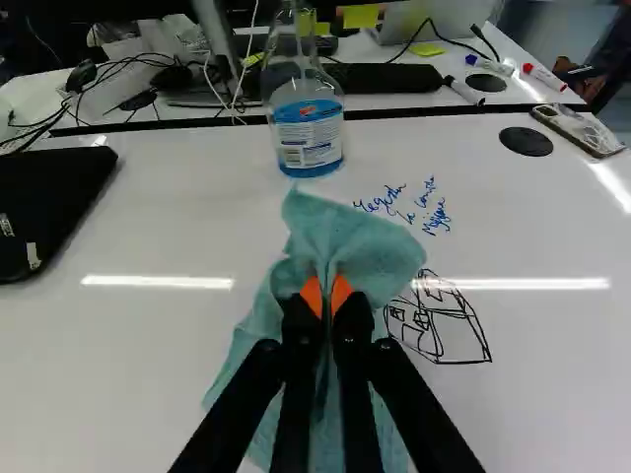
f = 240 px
(1) How far away does the black line drawing sit from the point where this was shot?
A) 250 mm B) 437 mm
Solution: A
(2) Give the depth of the spray bottle relative to the camera.
A) 337 mm B) 194 mm
Solution: A
(3) Would you mind estimating how wide the black line drawing is?
A) 102 mm B) 53 mm
Solution: A
